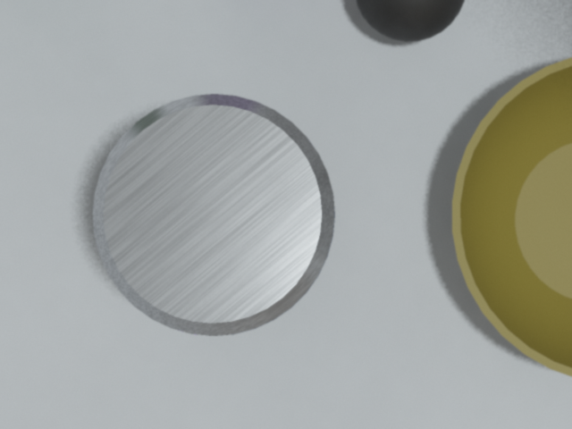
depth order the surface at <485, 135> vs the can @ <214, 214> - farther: The surface at <485, 135>.
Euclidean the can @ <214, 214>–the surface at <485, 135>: 12.4 cm.
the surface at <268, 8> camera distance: 48.0 cm.
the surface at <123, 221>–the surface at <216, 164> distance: 3.3 cm.
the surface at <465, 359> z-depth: 47.1 cm.
